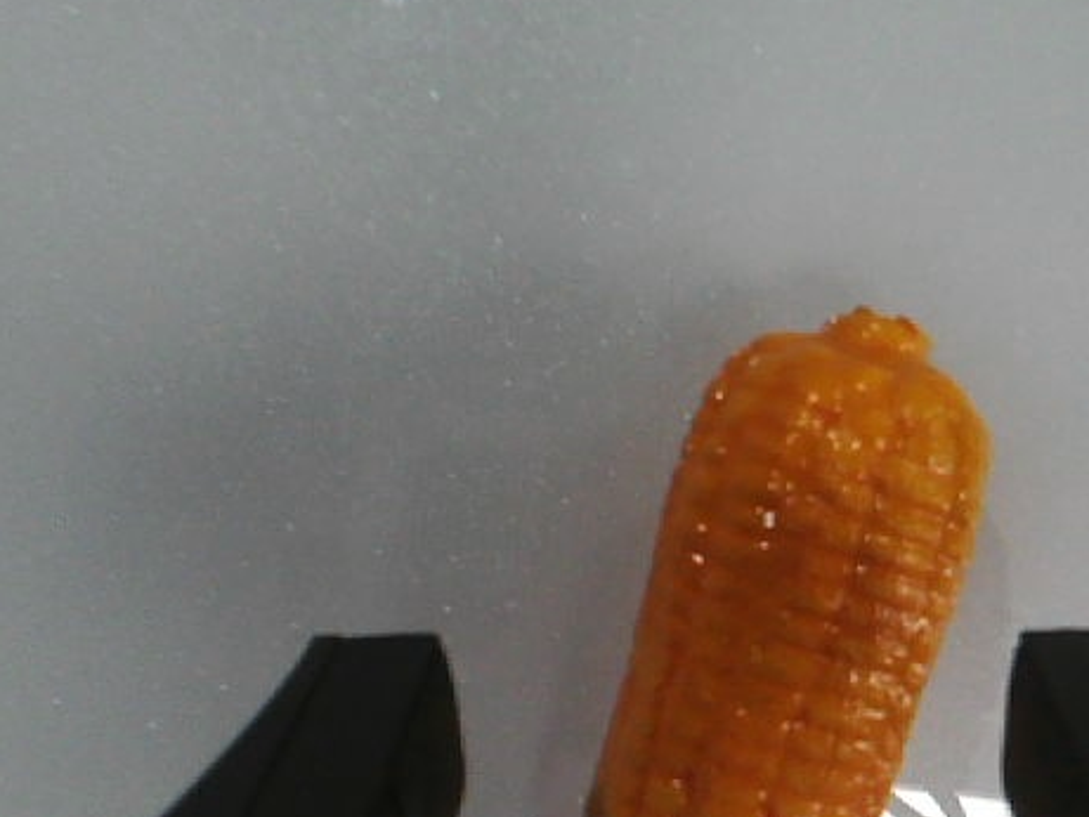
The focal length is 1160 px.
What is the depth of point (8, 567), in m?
0.190
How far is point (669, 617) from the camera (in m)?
0.153
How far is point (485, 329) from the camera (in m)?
0.193
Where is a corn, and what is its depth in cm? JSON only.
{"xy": [823, 506], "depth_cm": 14.7}
